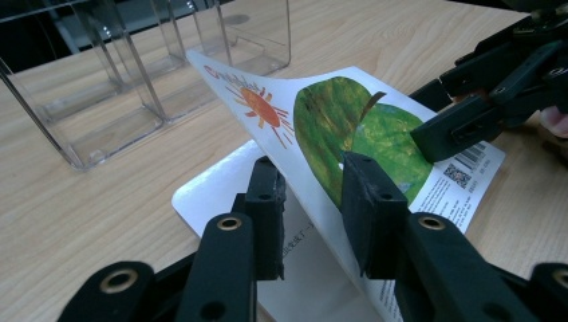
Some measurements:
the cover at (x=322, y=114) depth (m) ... 0.171
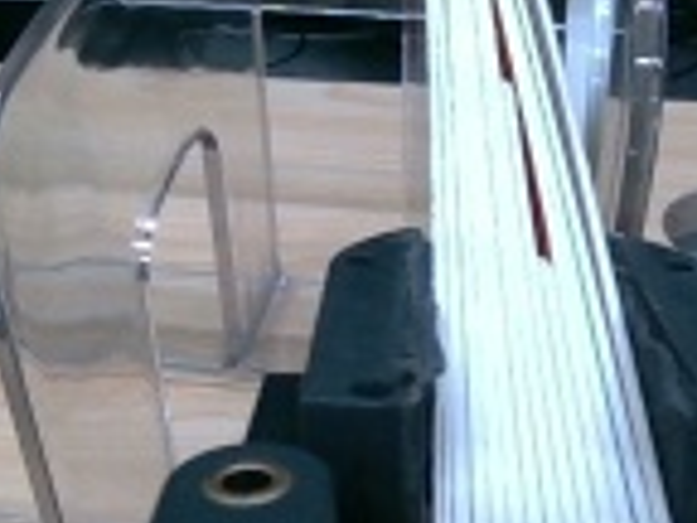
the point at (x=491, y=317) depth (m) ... 0.089
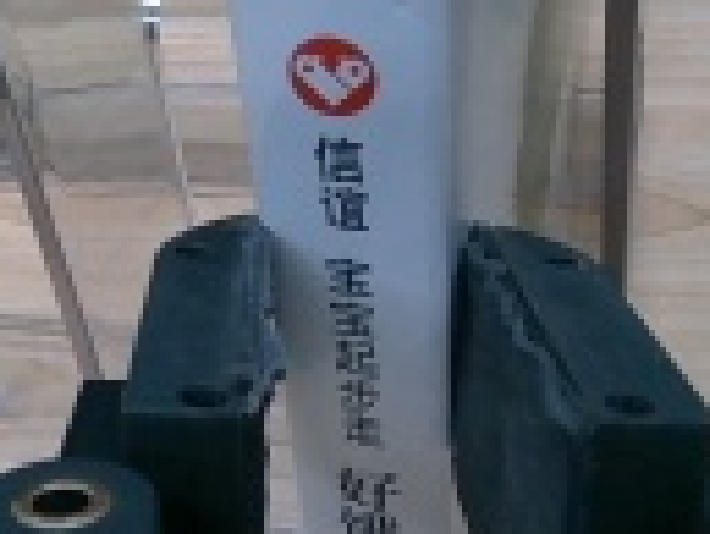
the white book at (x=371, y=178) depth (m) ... 0.091
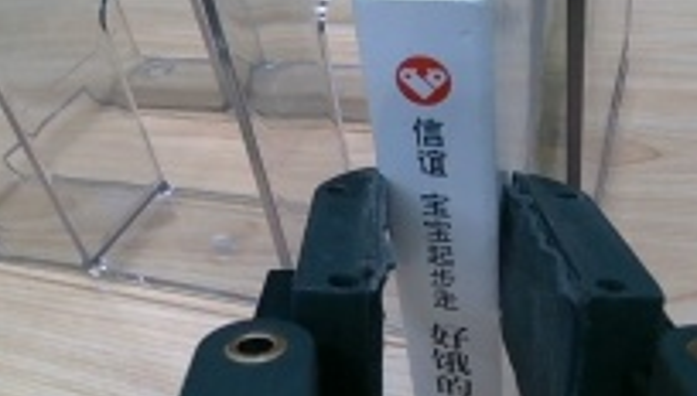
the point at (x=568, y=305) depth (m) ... 0.074
